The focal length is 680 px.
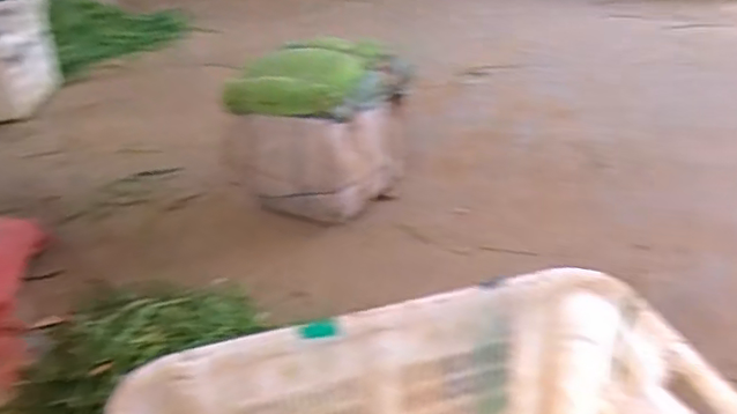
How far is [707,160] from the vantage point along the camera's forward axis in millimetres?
1782

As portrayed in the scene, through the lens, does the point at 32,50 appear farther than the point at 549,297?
Yes

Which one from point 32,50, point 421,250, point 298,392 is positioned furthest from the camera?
point 32,50

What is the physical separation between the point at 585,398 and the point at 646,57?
1.864m

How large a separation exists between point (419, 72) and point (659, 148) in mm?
933

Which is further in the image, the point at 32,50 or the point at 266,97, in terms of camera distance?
the point at 32,50

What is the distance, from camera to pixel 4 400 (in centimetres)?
122.5

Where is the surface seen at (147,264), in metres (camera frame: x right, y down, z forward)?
(-0.556, 0.144, 1.716)

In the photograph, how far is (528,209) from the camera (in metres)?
1.692

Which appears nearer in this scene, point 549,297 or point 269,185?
point 549,297

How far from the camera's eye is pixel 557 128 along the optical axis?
2088mm

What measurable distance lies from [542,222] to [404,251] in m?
0.358

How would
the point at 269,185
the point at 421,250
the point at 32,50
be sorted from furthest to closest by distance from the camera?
the point at 32,50, the point at 269,185, the point at 421,250

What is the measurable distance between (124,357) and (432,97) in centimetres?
143.7

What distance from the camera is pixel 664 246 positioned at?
154.0 centimetres

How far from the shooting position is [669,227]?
159.2 cm

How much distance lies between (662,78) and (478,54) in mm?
684

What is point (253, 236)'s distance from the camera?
173.0 centimetres

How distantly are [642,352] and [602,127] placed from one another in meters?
1.275

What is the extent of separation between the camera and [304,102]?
1.622 meters

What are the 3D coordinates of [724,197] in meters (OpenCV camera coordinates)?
(0.861, -0.024, 1.649)

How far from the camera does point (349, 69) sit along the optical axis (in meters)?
1.664

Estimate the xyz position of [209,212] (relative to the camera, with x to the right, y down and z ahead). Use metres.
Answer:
(-0.428, 0.014, 1.840)
